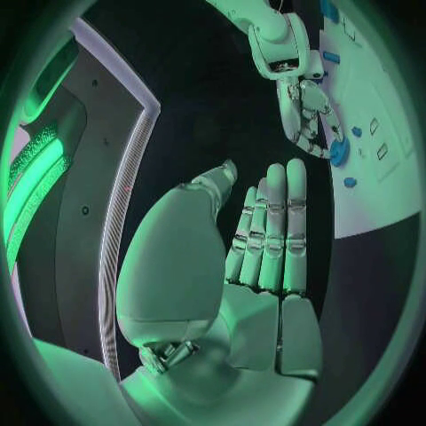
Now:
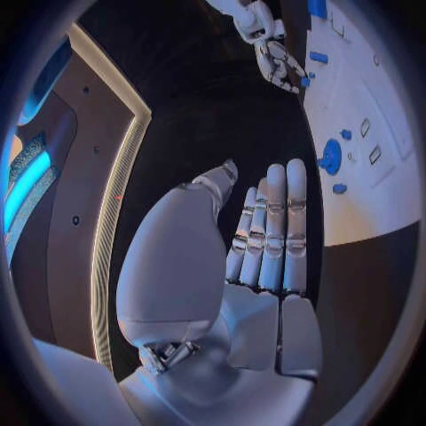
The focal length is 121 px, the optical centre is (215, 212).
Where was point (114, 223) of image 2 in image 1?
[124, 213]
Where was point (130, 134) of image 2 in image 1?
[140, 126]
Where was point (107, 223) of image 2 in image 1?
[117, 213]
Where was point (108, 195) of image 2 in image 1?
[118, 186]
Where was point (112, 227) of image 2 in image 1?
[121, 218]
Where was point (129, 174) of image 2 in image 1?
[138, 166]
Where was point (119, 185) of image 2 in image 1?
[129, 176]
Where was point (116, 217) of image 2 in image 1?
[126, 208]
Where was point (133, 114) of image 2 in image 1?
[142, 107]
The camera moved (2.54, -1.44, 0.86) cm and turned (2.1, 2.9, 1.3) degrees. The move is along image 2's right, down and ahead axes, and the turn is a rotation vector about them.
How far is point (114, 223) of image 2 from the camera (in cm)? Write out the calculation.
Same point in image 1: (124, 213)
Lens distortion: too large to triangulate
Depth by eye ≈ 95.2 cm
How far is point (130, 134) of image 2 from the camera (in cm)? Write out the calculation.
Same point in image 1: (140, 126)
Lens distortion: too large to triangulate
Depth by eye ≈ 107.6 cm
